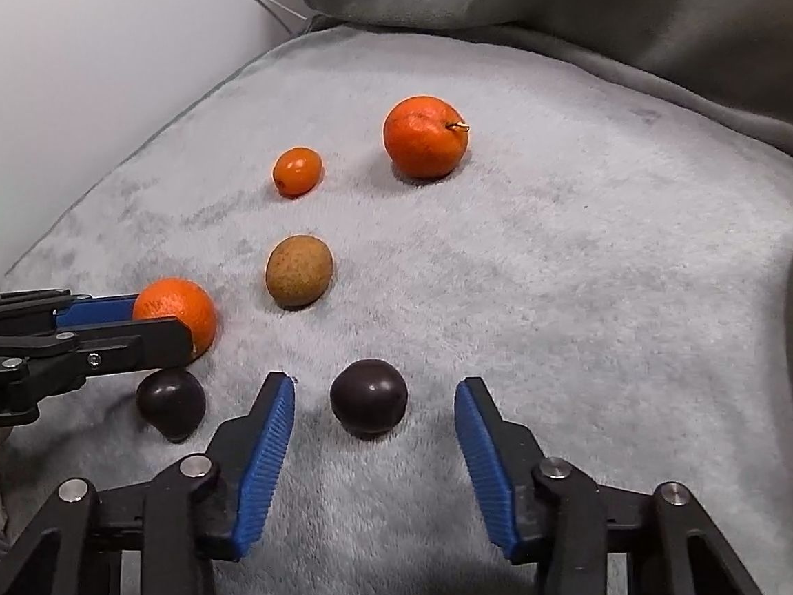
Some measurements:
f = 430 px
**Question:** If you scanned the image starting at its right edge, which would you reach last, the small tan-brown oval fruit at 300,264 or the dark plum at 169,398?
**Answer:** the dark plum

**Question:** Passing an item from the spot of the dark plum to the spot of the small tan-brown oval fruit at 300,264, which image direction does it move: right or left?
**Answer:** right

**Question:** Suppose the grey plush cover at 606,261 and a cup placed at the exact middle of the image trade positions. Which way does the cup travel, left or right?
**Answer:** right

**Question:** Treated as a south-up map, would the dark plum lie to the south of the small tan-brown oval fruit at 300,264?
**Answer:** no

**Question:** If this photo were flipped top to bottom, which half would the part of the grey plush cover at 606,261 appear in, right or left?
**Answer:** right

